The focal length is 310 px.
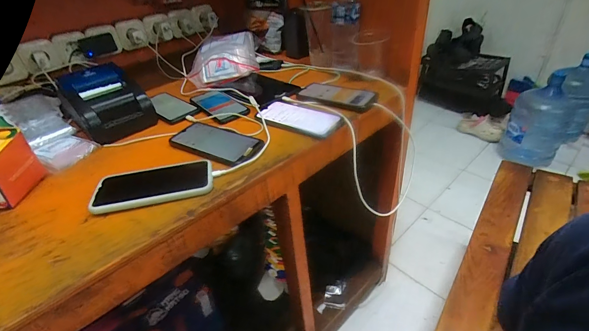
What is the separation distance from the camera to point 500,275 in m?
0.714

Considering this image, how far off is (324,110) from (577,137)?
202.1 cm

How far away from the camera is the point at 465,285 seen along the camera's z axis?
2.314 ft

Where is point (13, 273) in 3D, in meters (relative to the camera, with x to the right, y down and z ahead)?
(-0.334, 0.128, 0.363)

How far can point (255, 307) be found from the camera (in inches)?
39.92

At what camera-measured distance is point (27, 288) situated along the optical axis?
1.127ft

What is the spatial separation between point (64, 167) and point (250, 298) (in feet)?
2.302

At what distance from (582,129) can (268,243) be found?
2.039m

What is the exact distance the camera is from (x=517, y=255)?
0.749 m

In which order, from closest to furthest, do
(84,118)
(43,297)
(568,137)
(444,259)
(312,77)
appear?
(43,297)
(84,118)
(312,77)
(444,259)
(568,137)

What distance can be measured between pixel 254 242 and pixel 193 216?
2.485 ft

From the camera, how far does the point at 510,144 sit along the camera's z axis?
1.780 meters

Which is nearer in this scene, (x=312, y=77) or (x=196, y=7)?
(x=312, y=77)

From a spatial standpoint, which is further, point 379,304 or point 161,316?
point 379,304

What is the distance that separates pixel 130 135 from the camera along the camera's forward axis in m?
0.628

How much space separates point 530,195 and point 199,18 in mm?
1223

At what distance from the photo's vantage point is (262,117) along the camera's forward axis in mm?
629

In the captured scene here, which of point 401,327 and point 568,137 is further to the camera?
point 568,137

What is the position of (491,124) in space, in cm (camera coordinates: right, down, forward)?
(126.3, -26.0, 195.8)

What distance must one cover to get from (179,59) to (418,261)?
3.893ft

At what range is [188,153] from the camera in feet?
1.819

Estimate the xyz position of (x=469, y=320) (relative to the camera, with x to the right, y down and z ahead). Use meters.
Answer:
(0.364, 0.324, 0.637)

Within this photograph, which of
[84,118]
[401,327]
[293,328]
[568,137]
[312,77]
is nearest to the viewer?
[84,118]
